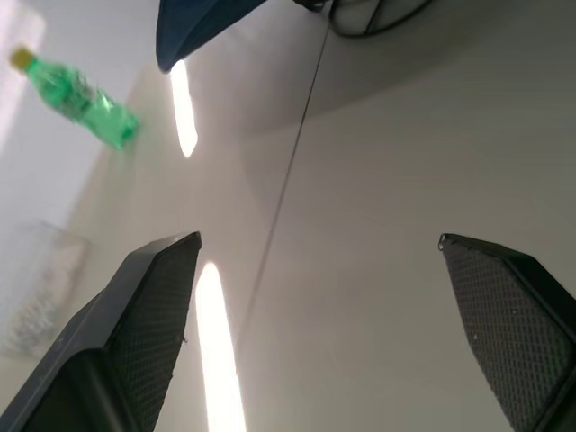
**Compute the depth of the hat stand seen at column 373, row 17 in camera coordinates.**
11.2 inches.

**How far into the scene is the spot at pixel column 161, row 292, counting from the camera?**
2.9 inches.

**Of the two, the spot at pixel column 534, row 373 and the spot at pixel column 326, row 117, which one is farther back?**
The spot at pixel column 326, row 117.

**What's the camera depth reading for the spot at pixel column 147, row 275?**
2.7 inches.

